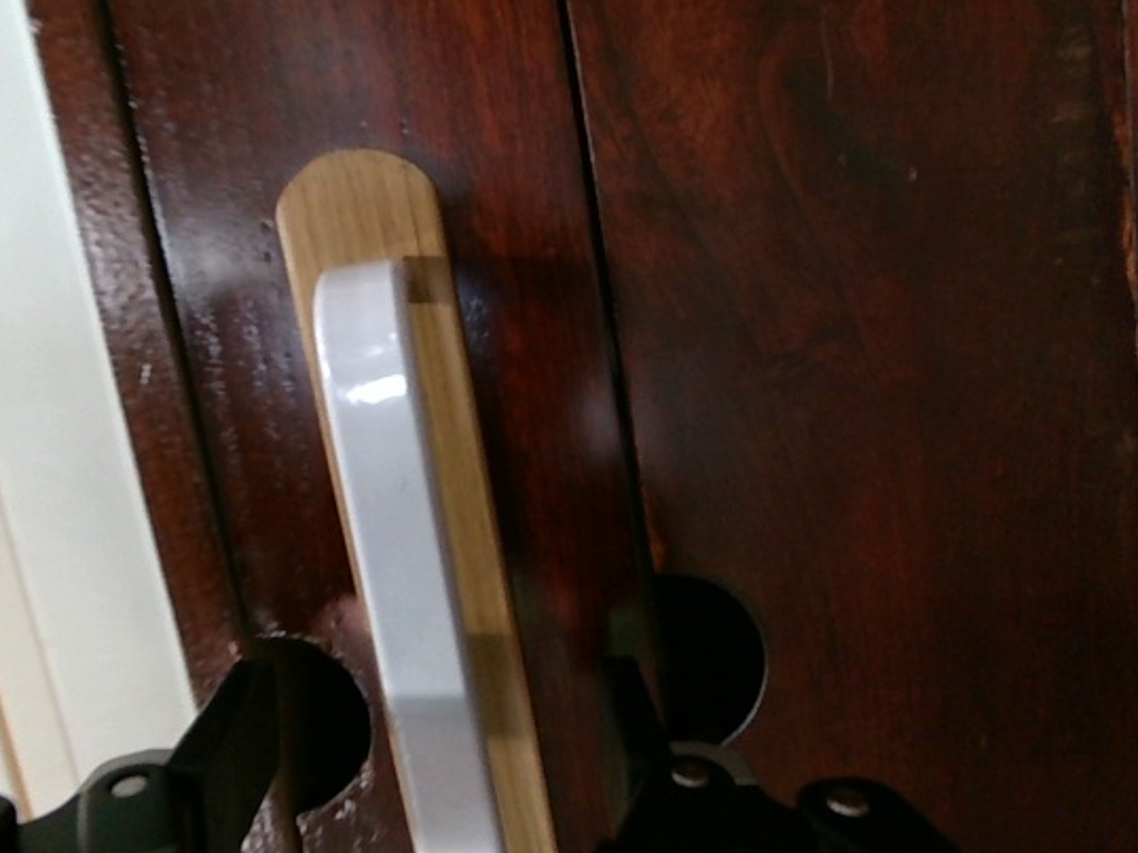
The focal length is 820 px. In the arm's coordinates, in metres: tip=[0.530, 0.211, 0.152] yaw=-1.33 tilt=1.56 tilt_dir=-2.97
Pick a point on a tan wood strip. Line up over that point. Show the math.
Tan wood strip: pixel (358, 206)
Spot straight below the gripper: (425, 651)
Gap right in the image ≈ -0.086 m
Gap up in the image ≈ 0.010 m
Image right, in the arm's axes = (cos(yaw), sin(yaw)) = (cos(-1.33), sin(-1.33)) = (0.238, -0.971)
Image up, in the arm's axes = (-sin(yaw), cos(yaw)) = (0.971, 0.238)
Move = gap right · image right + gap up · image up = -0.086 · (0.238, -0.971) + 0.010 · (0.971, 0.238) = (-0.011, 0.086) m
New position = tip + move = (0.530, 0.211) + (-0.011, 0.086) = (0.519, 0.297) m
Distance to move = √((-0.011)² + 0.086²) = 0.087 m
Lined up already (within 0.02 m)? 0.087 ≥ 0.02, so no
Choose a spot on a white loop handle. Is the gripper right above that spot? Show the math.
White loop handle: pixel (407, 568)
Spot straight below the gripper: (425, 651)
Gap right in the image ≈ -0.027 m
Gap up in the image ≈ 0.033 m
Image right, in the arm's axes = (cos(yaw), sin(yaw)) = (cos(-1.33), sin(-1.33)) = (0.238, -0.971)
Image up, in the arm's axes = (-sin(yaw), cos(yaw)) = (0.971, 0.238)
Move = gap right · image right + gap up · image up = -0.027 · (0.238, -0.971) + 0.033 · (0.971, 0.238) = (0.026, 0.034) m
New position = tip + move = (0.530, 0.211) + (0.026, 0.034) = (0.556, 0.245) m
Distance to move = √(0.026² + 0.034²) = 0.043 m
Lined up (within 0.02 m)? 0.043 ≥ 0.02, so no
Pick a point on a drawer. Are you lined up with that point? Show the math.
Drawer: pixel (819, 293)
Spot straight below the gripper: (425, 651)
Gap right in the image ≈ -0.058 m (as if seen from straight overhead; perspective puts the point's pixel right of the landing spot)
Gap up in the image ≈ 0.007 m
Image right, in the arm's axes = (cos(yaw), sin(yaw)) = (cos(-1.33), sin(-1.33)) = (0.238, -0.971)
Image up, in the arm's axes = (-sin(yaw), cos(yaw)) = (0.971, 0.238)
Move = gap right · image right + gap up · image up = -0.058 · (0.238, -0.971) + 0.007 · (0.971, 0.238) = (-0.007, 0.058) m
New position = tip + move = (0.530, 0.211) + (-0.007, 0.058) = (0.523, 0.269) m
Distance to move = √((-0.007)² + 0.058²) = 0.058 m
Lined up (within 0.02 m)? 0.058 ≥ 0.02, so no
